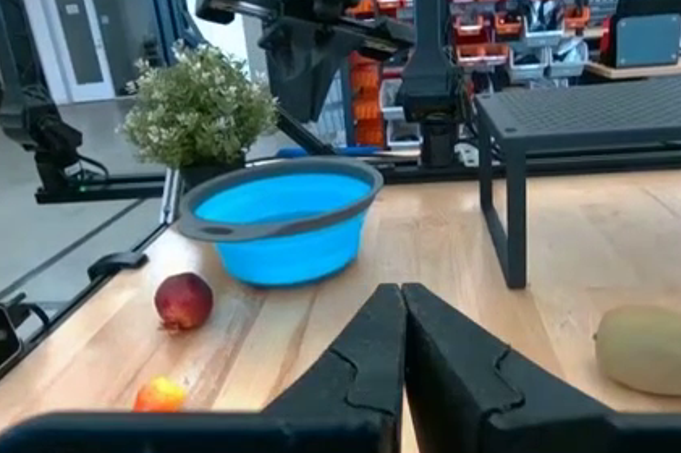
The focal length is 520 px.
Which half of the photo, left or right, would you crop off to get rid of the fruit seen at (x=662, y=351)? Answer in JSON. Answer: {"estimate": "right"}
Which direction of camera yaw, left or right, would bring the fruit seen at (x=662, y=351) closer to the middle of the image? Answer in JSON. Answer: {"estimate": "right"}
